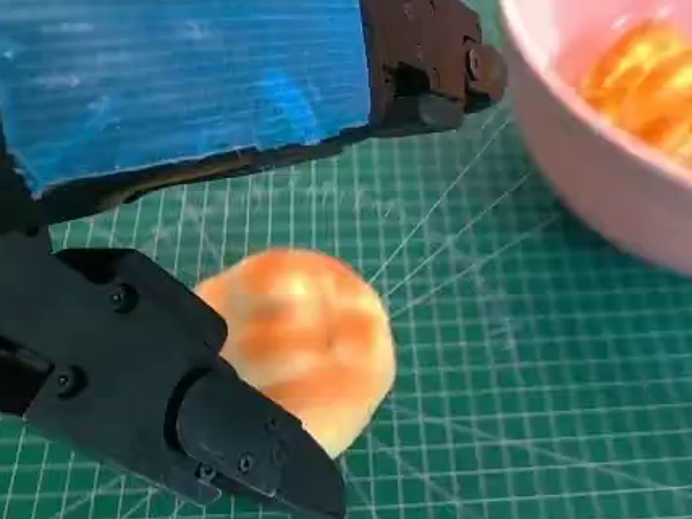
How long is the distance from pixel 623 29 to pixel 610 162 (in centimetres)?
13.9

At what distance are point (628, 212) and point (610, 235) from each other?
2.5 centimetres

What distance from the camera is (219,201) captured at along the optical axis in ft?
0.897

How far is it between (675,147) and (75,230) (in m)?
0.239

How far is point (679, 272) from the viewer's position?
21.8cm

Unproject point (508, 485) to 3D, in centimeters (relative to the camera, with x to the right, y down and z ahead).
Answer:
(5.5, 7.6, 21.3)

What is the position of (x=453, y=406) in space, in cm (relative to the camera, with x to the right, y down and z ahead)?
(3.9, 5.3, 22.7)

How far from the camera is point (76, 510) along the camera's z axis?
0.214 m

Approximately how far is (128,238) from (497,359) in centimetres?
15.6

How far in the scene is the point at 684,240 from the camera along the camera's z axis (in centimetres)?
19.1

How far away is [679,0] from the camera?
0.285 m

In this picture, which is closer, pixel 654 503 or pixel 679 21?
pixel 654 503

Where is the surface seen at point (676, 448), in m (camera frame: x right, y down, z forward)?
(0.116, 0.066, 0.217)

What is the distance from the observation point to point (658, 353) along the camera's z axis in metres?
0.234

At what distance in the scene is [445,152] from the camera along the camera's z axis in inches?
11.16

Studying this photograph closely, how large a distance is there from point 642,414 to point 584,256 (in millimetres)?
66

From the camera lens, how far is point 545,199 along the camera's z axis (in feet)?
0.885

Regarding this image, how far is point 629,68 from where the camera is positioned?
0.250m

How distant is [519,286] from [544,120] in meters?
0.076

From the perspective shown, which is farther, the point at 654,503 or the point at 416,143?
the point at 416,143
